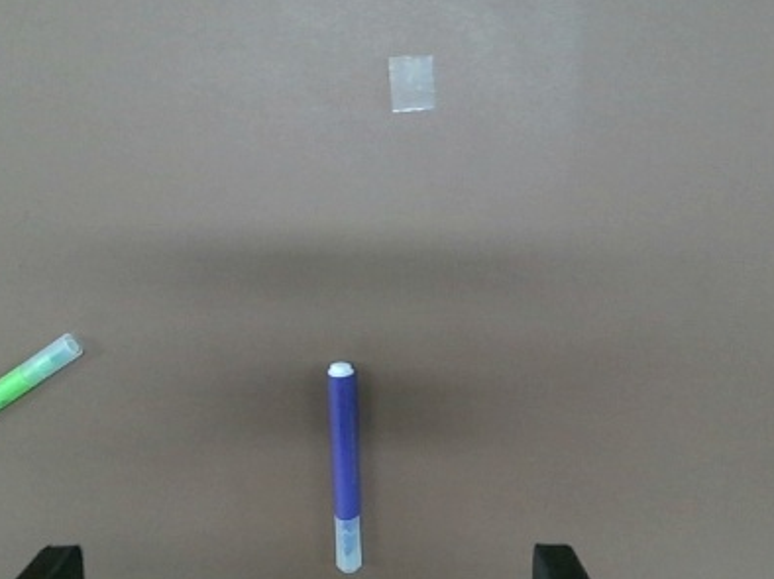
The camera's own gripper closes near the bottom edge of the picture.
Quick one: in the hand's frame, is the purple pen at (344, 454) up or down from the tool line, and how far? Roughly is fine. Move 7 cm down.
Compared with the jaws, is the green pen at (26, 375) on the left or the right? Left, I think.
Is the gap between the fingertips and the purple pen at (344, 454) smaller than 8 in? no
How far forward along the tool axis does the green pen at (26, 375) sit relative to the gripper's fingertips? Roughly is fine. The green pen at (26, 375) is 29 cm ahead.
